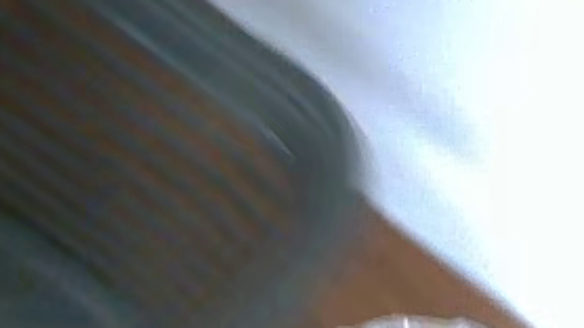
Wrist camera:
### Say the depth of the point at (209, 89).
35.4 cm.

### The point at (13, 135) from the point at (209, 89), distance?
16.3 cm.

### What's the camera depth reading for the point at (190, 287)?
42.8 cm.

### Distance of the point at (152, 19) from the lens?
35.2 cm.

